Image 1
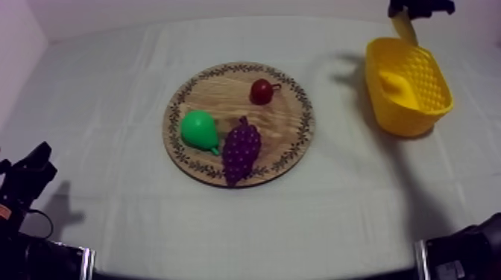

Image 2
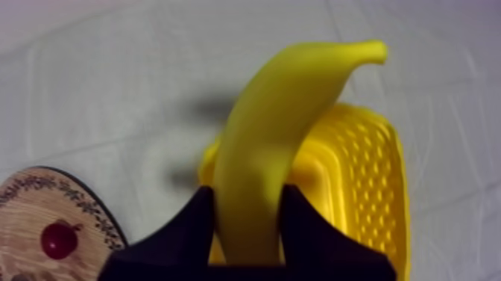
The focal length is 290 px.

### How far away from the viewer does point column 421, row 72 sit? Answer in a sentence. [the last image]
Point column 421, row 72 lies at roughly 36.7 cm from the camera.

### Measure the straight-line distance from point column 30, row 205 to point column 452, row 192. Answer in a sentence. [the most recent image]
Measured in 3D, the distance from point column 30, row 205 to point column 452, row 192 is 61.3 cm.

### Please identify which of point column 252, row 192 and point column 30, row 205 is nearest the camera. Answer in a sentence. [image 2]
Between point column 252, row 192 and point column 30, row 205, the one that comes first in depth is point column 252, row 192.

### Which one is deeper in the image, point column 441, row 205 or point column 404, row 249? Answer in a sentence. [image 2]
Checking point column 404, row 249 against point column 441, row 205, the farther from the camera turns out to be point column 441, row 205.

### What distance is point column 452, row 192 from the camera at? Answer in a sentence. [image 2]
Point column 452, row 192 appears at a camera distance of 34.6 cm.

